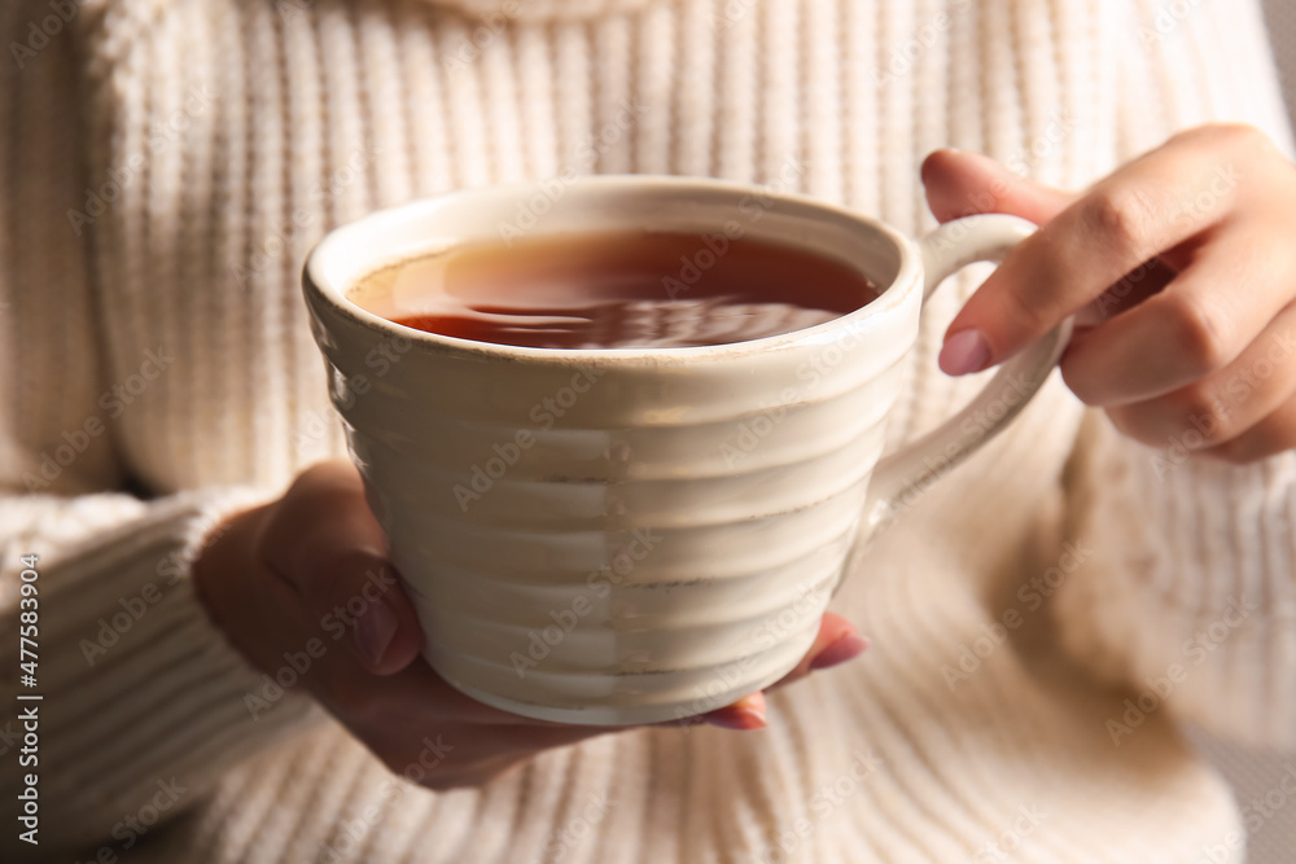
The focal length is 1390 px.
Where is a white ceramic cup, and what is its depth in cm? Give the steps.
Position in the image: (640, 451)
Edge pixels: (371, 503), (1055, 363)
Span in pixels = √((1055 - 371)² + (503 - 363)²) = 698 px
Physical span ≈ 11.3 cm
Depth = focal length × physical span / span in pixels = 1390 × 11.3 / 698 = 22.5 cm
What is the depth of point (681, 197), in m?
0.279
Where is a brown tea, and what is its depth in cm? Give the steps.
Position in the image: (614, 290)
Edge pixels: (354, 294), (875, 290)
Span in pixels = √((875 - 354)² + (294 - 290)²) = 521 px
Physical span ≈ 10.0 cm
Depth = focal length × physical span / span in pixels = 1390 × 10.0 / 521 = 26.7 cm
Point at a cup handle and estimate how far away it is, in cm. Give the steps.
Position in the image: (985, 403)
Edge pixels: (866, 540), (1014, 216)
Span in pixels = √((1014 - 866)² + (540 - 216)²) = 356 px
Physical span ≈ 6.7 cm
Depth = focal length × physical span / span in pixels = 1390 × 6.7 / 356 = 26.2 cm
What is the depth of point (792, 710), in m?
0.399
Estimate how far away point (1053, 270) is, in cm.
25.4
